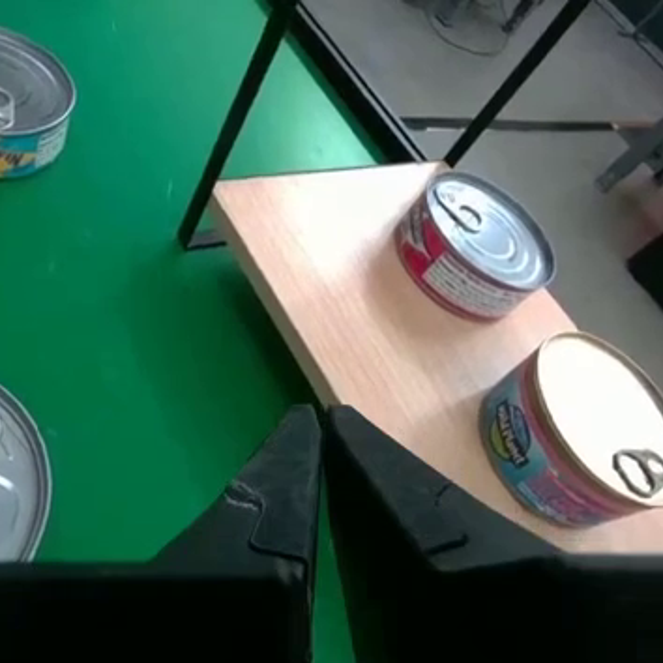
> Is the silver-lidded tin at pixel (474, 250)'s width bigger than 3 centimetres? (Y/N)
Y
